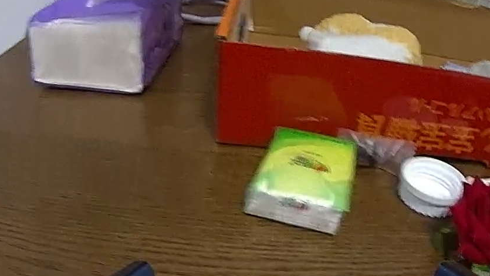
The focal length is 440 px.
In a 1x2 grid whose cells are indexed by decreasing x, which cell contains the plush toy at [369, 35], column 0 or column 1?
column 0
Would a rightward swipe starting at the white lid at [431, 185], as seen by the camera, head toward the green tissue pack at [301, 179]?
no
